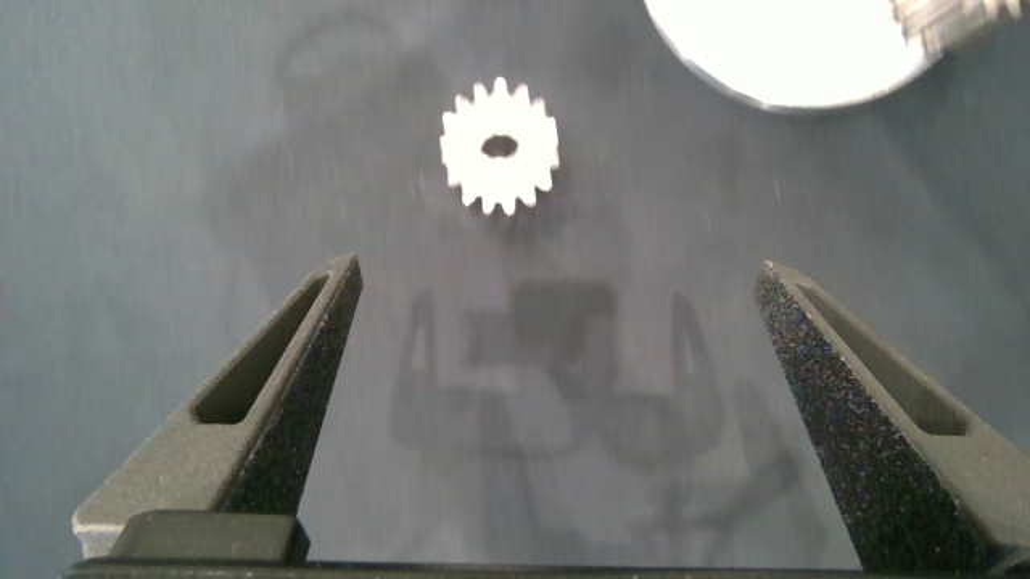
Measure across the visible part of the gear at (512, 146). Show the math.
True size: about 4.2 cm
Edges: (441, 146), (556, 146)
Size in pixels = 556 - 441 = 115 px
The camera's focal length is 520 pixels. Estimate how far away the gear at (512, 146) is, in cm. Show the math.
Depth = focal length * true size / size in pixels = 520 * 4.2 / 115 = 19.0 cm
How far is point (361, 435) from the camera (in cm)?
21.1
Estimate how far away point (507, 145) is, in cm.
19.5
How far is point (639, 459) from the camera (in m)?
0.211
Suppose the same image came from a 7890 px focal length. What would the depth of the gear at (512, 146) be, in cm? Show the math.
Depth = focal length * true size / size in pixels = 7890 * 4.2 / 115 = 288.2 cm
